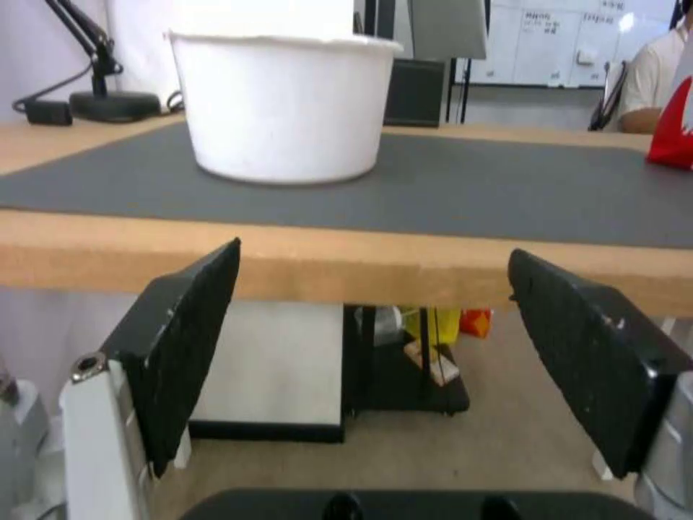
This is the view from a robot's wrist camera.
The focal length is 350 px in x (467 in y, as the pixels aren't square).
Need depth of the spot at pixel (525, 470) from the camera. 1095 millimeters
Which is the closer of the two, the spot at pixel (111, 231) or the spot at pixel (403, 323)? the spot at pixel (111, 231)
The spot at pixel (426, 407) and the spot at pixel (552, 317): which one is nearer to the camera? the spot at pixel (552, 317)
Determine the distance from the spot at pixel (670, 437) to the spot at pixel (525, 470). 1241 millimeters
